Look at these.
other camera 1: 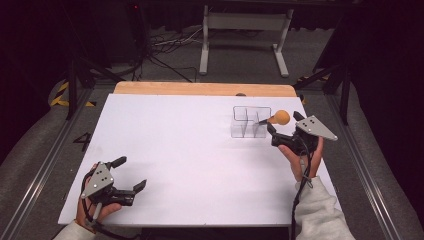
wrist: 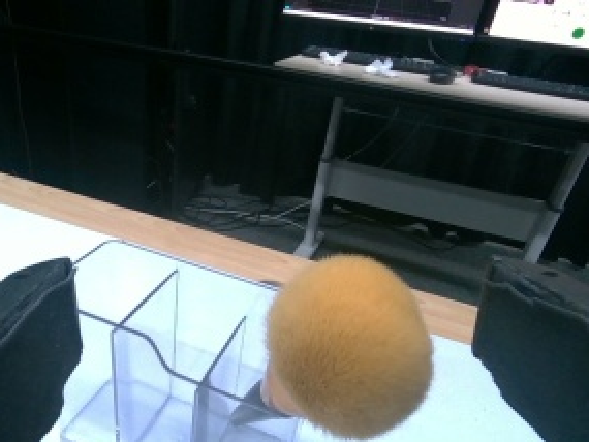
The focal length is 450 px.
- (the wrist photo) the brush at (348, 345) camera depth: 99 mm
